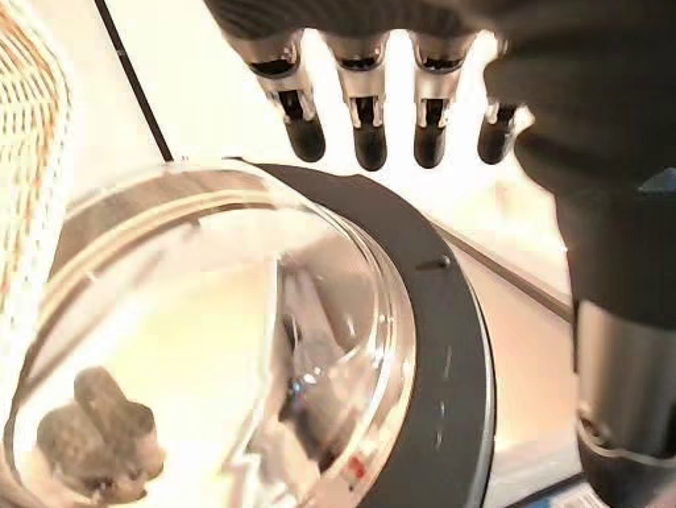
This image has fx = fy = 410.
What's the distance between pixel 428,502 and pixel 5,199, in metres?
approximately 0.27 m
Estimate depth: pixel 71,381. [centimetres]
approximately 17 cm
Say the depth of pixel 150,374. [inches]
approximately 6 in
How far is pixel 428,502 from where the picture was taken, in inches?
approximately 4 in
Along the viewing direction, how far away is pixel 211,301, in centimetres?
approximately 18 cm
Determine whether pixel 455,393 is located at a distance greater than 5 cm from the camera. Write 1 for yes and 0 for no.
1
